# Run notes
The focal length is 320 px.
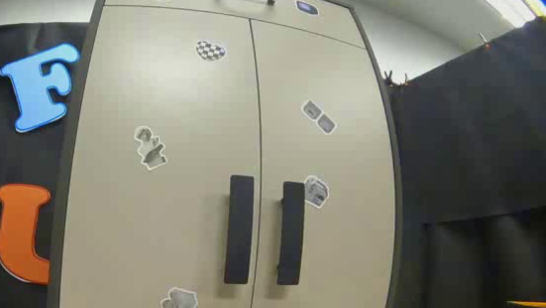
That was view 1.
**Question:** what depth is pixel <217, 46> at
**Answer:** about 45.2 centimeters

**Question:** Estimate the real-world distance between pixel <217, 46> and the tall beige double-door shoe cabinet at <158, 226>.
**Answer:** about 30.8 centimeters

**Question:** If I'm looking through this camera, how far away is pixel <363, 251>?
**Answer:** about 46.1 centimeters

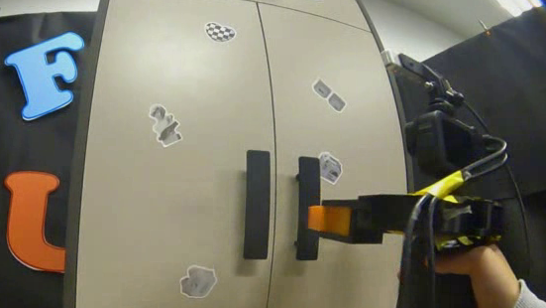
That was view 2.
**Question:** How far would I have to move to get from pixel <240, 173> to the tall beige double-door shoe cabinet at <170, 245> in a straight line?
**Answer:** about 13.1 centimeters

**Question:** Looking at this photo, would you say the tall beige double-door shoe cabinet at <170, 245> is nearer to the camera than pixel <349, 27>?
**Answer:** yes

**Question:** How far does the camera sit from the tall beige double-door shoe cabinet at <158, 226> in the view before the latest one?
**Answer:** about 33.9 centimeters

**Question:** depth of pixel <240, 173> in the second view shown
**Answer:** about 39.1 centimeters

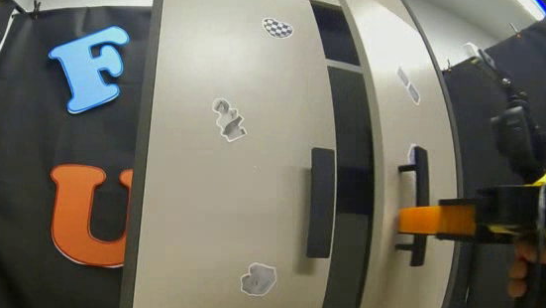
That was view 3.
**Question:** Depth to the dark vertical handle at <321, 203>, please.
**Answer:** about 35.5 centimeters

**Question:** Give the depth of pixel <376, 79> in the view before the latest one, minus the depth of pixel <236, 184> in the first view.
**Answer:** 17.7 centimeters

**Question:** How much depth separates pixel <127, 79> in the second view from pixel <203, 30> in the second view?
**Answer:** about 6.7 centimeters

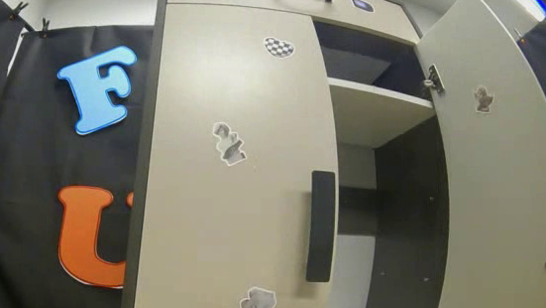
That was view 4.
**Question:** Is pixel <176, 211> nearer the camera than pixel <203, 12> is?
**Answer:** yes

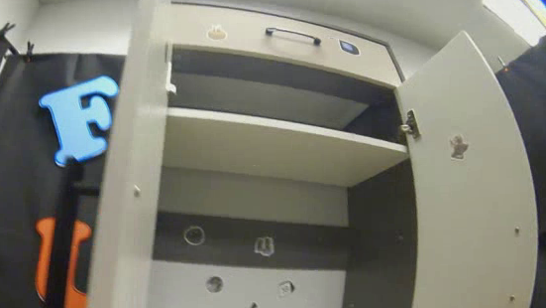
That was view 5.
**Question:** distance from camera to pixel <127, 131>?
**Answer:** about 14.6 centimeters

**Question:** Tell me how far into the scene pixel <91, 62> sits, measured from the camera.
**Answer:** about 94.2 centimeters

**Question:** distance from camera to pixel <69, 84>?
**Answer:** about 86.4 centimeters

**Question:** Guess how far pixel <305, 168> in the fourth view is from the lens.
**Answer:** about 39.9 centimeters

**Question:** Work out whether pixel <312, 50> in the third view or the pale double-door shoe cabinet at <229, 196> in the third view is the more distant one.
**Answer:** pixel <312, 50> in the third view

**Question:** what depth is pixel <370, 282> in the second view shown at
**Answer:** about 44.1 centimeters

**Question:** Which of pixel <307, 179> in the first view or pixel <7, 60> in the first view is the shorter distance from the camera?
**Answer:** pixel <307, 179> in the first view

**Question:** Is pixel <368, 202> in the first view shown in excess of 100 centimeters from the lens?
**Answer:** no

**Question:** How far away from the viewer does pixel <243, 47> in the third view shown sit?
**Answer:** about 42.2 centimeters

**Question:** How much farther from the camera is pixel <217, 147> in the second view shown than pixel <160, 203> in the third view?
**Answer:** 5.2 centimeters

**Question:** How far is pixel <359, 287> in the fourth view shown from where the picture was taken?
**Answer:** about 65.8 centimeters

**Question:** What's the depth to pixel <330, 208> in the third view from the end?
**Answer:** about 35.7 centimeters

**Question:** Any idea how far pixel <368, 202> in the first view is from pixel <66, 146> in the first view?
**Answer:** about 43.6 centimeters

